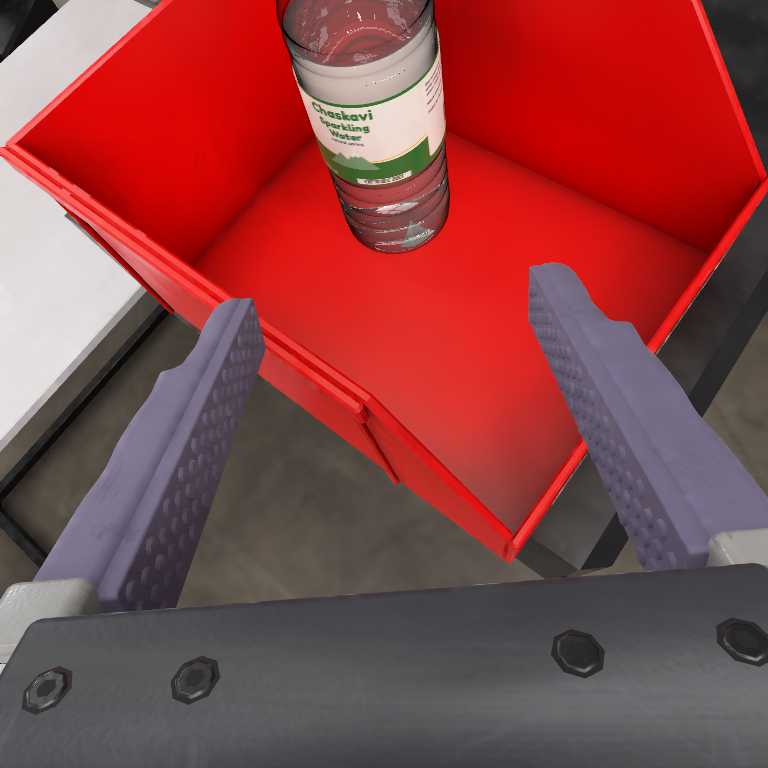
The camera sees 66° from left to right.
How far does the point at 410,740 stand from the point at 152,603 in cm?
5.6

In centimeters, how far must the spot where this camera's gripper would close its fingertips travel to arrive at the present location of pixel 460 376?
15.0

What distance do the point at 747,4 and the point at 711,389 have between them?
0.271 m

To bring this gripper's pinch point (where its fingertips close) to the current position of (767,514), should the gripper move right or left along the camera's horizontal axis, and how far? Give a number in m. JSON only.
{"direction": "right", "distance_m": 0.049}

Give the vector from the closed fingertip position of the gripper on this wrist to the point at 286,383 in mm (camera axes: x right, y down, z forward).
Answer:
(-48, 21, 108)

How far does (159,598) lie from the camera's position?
0.300ft

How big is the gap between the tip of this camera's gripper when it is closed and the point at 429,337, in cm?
15.7

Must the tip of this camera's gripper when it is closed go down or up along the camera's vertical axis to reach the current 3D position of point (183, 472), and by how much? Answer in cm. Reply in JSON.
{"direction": "down", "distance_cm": 3.7}

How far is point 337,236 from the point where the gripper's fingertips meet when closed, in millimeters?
205

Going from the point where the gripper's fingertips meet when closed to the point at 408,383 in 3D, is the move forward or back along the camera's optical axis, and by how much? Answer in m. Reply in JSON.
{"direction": "forward", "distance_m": 0.147}

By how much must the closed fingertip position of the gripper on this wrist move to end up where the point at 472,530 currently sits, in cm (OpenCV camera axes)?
(3.7, 8.7, 9.6)

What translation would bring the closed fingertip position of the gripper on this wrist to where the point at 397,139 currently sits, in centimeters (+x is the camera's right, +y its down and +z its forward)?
(0.4, -8.8, 9.5)

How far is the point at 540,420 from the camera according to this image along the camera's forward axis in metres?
0.295

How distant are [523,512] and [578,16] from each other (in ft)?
0.730

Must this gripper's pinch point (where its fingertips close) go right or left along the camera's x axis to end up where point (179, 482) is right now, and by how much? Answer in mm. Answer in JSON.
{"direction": "left", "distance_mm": 39}

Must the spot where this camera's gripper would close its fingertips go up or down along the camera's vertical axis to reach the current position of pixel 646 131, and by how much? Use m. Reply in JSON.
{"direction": "up", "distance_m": 0.098}

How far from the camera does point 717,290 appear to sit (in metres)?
0.310

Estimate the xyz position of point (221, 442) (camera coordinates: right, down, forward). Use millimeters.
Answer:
(-36, 13, 128)

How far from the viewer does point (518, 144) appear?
34.1 centimetres

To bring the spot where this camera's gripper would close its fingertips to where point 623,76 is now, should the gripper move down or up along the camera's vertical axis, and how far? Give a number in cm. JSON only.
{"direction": "up", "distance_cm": 11.6}
